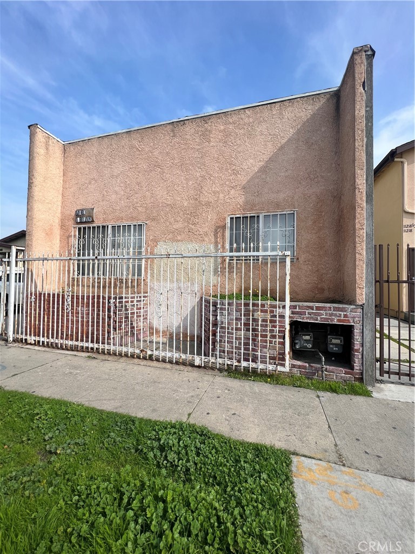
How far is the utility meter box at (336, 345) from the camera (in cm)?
425.8
